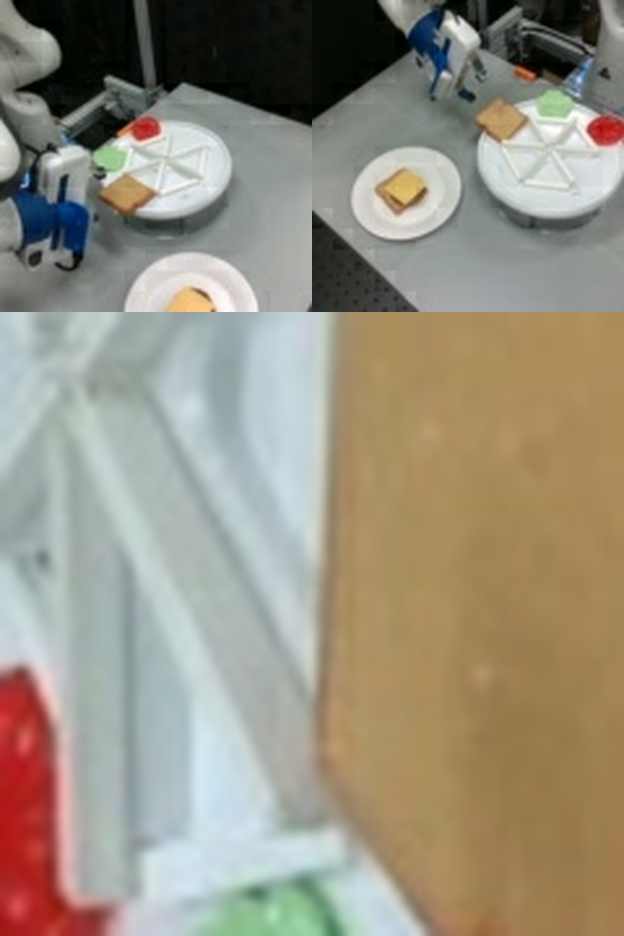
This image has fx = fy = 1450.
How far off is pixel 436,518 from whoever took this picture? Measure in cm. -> about 13.0 centimeters
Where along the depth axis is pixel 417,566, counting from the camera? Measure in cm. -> about 13.5 centimeters
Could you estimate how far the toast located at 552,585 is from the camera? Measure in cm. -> about 10.7 centimeters
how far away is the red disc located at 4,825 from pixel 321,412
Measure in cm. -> about 15.4 centimeters
